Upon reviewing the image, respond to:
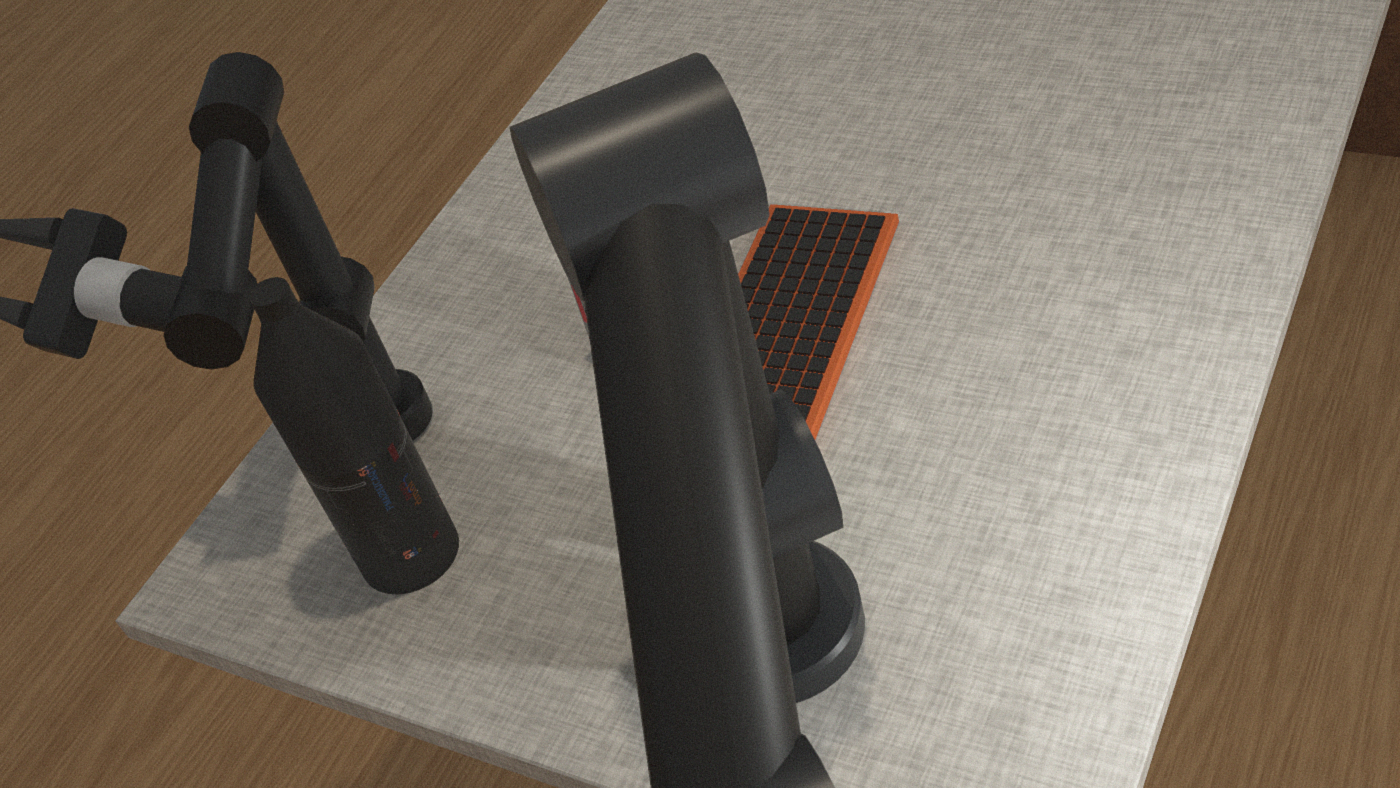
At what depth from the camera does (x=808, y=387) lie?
1.39 metres

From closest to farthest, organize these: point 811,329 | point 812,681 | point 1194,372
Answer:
point 812,681 < point 1194,372 < point 811,329

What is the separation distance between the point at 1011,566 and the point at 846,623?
14.5 centimetres

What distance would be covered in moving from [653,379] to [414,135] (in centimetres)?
253.6

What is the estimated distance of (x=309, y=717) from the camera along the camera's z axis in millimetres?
2315

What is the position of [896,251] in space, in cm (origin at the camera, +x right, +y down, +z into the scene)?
(18.6, -13.5, 150.7)

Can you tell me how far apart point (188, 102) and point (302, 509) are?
2.37 meters

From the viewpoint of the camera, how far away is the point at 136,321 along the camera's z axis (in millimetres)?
1252

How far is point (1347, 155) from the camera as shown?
8.798ft

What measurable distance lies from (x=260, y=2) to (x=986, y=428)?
9.586 feet

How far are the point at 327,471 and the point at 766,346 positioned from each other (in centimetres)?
41.5

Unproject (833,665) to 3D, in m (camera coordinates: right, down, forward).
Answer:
(0.099, 0.200, 1.178)

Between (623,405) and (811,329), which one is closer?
(623,405)

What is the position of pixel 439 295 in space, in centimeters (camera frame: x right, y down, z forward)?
(-26.1, -9.9, 159.8)

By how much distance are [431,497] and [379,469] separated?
7.9 cm

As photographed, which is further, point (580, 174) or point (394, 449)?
point (394, 449)

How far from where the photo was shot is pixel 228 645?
1340mm

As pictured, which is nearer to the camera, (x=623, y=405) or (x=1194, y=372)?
(x=623, y=405)

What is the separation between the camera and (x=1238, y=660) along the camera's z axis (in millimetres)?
2077

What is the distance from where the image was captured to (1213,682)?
2.06 m

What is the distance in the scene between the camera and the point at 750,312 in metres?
1.47

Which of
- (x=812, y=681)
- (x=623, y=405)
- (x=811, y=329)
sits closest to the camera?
(x=623, y=405)

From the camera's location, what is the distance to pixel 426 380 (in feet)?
4.97
